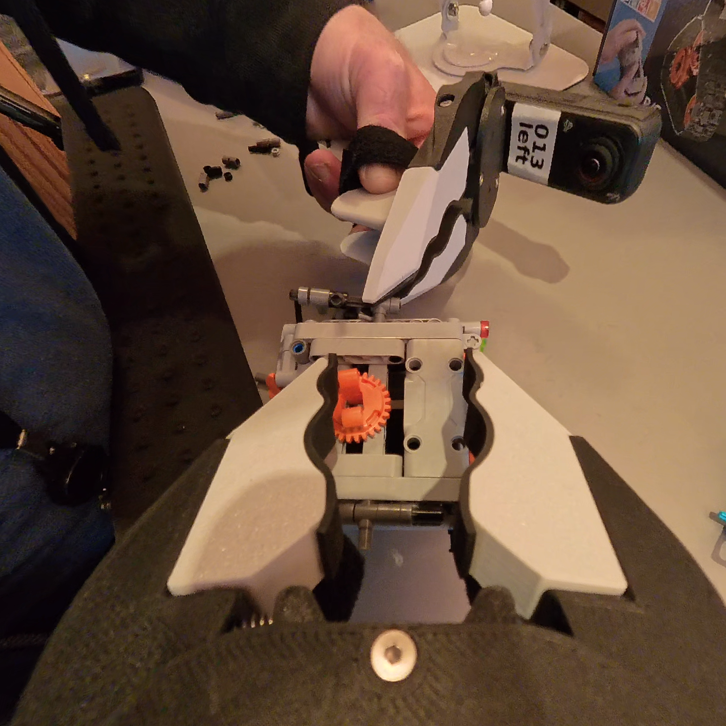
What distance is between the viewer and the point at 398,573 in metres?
0.205

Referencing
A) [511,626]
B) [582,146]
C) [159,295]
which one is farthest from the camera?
[159,295]

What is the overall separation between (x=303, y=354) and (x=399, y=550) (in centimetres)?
13.0

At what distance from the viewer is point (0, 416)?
0.620 ft

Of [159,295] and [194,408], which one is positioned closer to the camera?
[194,408]

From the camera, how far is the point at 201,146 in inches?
17.64

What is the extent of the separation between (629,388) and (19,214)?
35.3 centimetres

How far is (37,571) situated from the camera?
7.86 inches

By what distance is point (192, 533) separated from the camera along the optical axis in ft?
0.228

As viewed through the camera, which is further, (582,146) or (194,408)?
(194,408)

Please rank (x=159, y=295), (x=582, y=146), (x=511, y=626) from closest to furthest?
(x=511, y=626) → (x=582, y=146) → (x=159, y=295)

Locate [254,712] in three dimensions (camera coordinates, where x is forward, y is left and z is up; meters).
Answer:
(0.043, 0.012, -0.041)

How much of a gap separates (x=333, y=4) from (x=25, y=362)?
243 millimetres

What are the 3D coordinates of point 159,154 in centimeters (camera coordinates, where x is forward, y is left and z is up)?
(42.1, 19.9, 20.4)

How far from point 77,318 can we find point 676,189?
0.457 metres

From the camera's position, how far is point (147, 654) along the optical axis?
5.3cm

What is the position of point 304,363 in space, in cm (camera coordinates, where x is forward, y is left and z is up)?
(16.2, 2.3, -0.1)

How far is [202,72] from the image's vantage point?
25.7cm

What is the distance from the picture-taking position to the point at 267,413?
0.101m

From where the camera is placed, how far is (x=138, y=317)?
1.005 feet

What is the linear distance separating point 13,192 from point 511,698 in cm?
28.1

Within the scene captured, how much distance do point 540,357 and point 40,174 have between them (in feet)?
2.543

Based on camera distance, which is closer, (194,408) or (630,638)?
(630,638)
